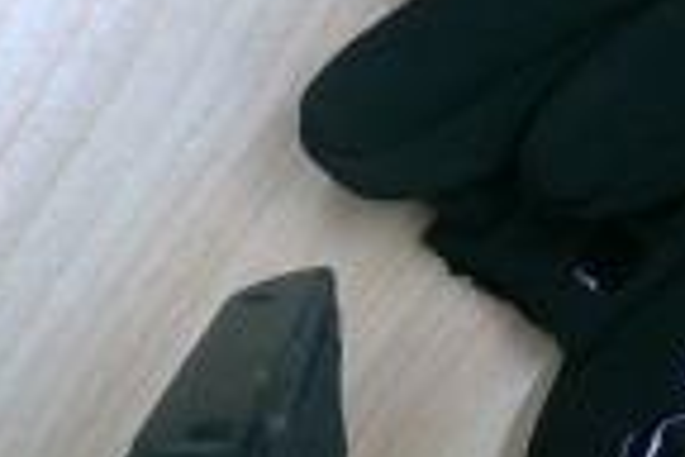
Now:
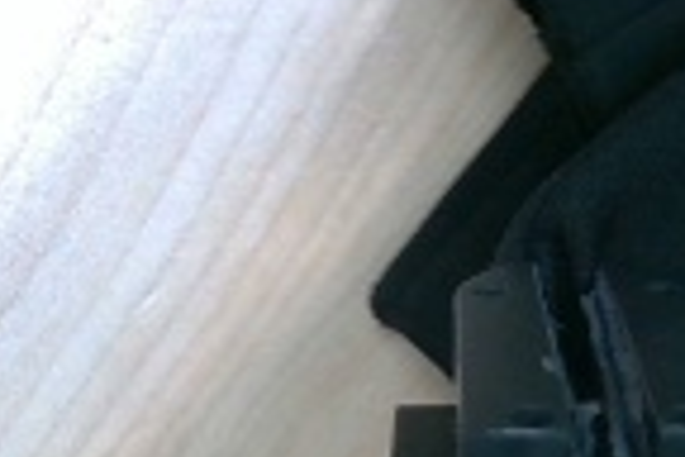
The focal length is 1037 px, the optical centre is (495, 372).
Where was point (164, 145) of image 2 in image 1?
[201, 18]
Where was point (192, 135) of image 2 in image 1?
[224, 11]
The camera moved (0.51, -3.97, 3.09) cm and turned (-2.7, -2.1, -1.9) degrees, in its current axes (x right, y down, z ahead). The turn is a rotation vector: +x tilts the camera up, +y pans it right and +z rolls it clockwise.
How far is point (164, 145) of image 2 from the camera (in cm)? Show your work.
Match in image 1: (201, 18)
Lens distortion: small
With the camera's turn undone = (201, 18) rotated by (2.7, 2.1, 1.9) degrees = (250, -43)
Parallax in y = -43 - 145 = -188 px
Pixels from centre = -43 - 372 = -415 px
Depth = (focal length × move down - pixels from centre × move ahead) / parallax = (1037 × (-3.97) - (-415) × 3.09) / (-188) = (-4116.89 - (-1282.35)) / (-188) = -2834.54 / (-188) = 15.1 cm
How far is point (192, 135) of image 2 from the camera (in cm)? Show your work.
Match in image 1: (224, 11)
Lens distortion: small
With the camera's turn undone = (224, 11) rotated by (2.7, 2.1, 1.9) degrees = (273, -50)
Parallax in y = -50 - 135 = -185 px
Pixels from centre = -50 - 372 = -422 px
Depth = (focal length × move down - pixels from centre × move ahead) / parallax = (1037 × (-3.97) - (-422) × 3.09) / (-185) = (-4116.89 - (-1303.98)) / (-185) = -2812.91 / (-185) = 15.2 cm
